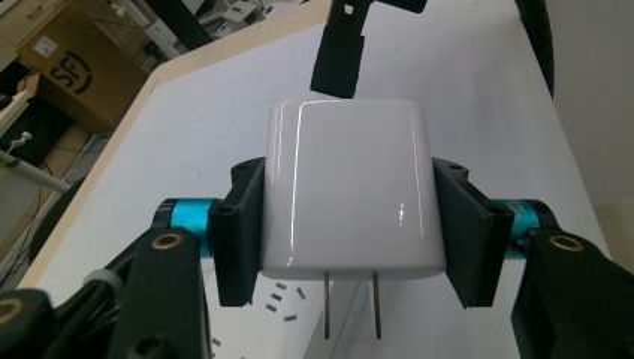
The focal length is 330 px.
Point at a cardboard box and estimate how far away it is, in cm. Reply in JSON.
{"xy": [93, 80], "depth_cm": 212.6}
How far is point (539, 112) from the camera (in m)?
0.208
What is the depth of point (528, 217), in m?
0.071
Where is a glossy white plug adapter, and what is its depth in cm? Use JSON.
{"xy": [350, 228], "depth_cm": 7.9}
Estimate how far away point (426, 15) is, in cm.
31.7
